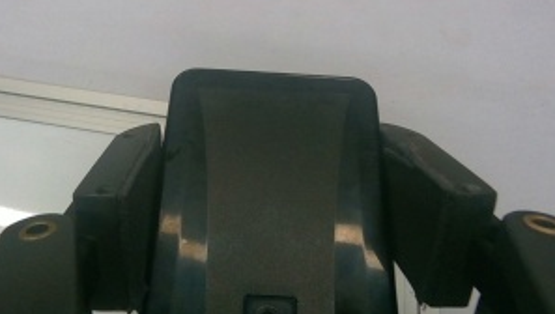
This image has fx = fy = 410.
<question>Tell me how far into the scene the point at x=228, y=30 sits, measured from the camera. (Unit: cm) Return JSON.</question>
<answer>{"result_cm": 19.5}</answer>
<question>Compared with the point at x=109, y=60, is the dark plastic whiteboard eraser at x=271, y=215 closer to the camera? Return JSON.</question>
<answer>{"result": true}</answer>
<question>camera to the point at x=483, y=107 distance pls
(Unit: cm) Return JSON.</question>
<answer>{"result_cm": 18.9}</answer>
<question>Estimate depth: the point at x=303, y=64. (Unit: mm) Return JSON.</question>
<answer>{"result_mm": 190}</answer>
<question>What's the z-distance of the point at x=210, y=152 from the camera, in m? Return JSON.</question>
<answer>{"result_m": 0.084}</answer>
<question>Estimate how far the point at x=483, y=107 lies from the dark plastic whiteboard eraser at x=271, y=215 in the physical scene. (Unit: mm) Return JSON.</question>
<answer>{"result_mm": 148}</answer>
